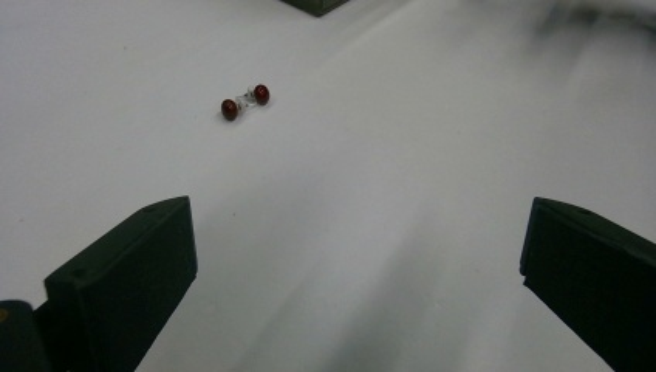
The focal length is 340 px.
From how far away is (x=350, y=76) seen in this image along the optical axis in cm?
22.8

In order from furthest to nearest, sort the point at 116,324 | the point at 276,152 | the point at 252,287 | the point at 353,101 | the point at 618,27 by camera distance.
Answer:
1. the point at 618,27
2. the point at 353,101
3. the point at 276,152
4. the point at 252,287
5. the point at 116,324

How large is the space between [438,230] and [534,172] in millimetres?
76

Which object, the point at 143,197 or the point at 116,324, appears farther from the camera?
the point at 143,197

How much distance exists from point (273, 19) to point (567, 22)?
0.891 feet

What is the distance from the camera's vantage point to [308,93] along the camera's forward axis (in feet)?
0.700

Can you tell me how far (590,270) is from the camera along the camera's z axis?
69 millimetres

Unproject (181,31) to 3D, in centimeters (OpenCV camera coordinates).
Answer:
(-10.6, -11.2, 24.3)

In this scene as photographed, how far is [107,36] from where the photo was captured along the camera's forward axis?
0.762 ft

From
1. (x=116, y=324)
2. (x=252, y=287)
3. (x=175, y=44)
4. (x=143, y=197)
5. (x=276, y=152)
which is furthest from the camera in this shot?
(x=175, y=44)

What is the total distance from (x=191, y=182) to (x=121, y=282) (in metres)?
0.110

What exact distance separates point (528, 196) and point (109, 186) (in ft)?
0.702

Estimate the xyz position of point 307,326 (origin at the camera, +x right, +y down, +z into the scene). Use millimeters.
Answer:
(-8, 55, 130)

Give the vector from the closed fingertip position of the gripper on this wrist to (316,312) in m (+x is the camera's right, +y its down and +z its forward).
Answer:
(-0.015, 0.044, 0.021)

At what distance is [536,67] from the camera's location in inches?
10.15

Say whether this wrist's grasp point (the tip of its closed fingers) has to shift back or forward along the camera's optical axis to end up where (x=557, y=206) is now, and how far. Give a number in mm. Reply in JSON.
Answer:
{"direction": "back", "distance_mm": 34}

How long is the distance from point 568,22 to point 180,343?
0.397 metres

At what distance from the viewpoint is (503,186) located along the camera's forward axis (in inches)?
7.14

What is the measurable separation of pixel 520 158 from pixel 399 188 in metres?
0.081

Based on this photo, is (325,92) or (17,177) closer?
(17,177)

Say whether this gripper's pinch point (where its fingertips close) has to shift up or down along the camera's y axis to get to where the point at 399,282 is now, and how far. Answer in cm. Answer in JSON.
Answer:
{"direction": "down", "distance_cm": 3.5}

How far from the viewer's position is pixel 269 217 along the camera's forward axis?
0.516ft

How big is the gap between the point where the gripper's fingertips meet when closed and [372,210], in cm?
5.4

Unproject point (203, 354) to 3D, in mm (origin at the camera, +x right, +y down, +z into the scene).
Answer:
(-45, 61, 121)

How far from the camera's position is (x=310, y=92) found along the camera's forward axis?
214mm

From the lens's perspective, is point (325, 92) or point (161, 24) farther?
point (161, 24)

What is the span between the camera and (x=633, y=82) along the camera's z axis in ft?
0.846
